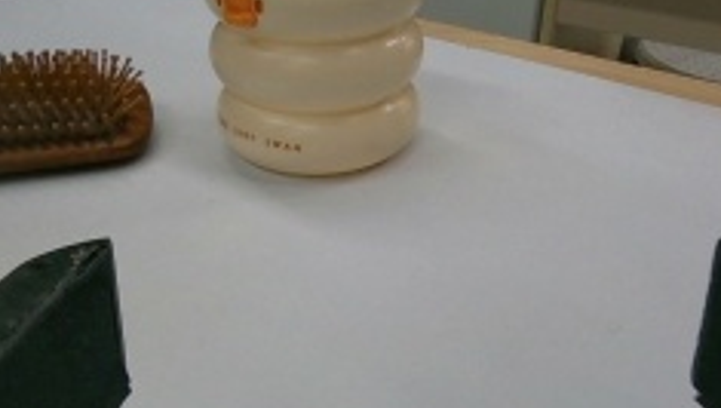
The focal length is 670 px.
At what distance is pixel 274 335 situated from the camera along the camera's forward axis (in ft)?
0.75

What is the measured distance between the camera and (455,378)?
0.21 meters

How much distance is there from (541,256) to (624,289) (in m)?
0.03

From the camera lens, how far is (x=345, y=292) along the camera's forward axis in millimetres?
250

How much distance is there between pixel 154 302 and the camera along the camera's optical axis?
24.5cm

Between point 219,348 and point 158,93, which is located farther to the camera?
point 158,93

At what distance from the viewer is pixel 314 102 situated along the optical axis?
29.7cm

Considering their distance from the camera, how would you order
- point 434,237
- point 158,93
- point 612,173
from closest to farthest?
point 434,237
point 612,173
point 158,93

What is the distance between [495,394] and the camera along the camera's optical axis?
0.680ft

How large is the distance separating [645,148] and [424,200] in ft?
0.43

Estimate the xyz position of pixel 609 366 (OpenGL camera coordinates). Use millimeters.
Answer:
(81, -53, -217)

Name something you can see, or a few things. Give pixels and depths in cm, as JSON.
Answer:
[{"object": "hairbrush", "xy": [13, 115], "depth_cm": 32.4}, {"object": "cup", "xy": [314, 47], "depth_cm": 28.7}]

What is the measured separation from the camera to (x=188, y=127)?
37.1 centimetres

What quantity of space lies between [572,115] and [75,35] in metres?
0.36

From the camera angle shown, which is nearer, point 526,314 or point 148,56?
point 526,314

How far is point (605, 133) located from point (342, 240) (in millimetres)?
173

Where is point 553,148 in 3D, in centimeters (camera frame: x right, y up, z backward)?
(10.0, 2.8, -34.8)

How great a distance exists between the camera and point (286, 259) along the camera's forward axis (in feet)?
0.88
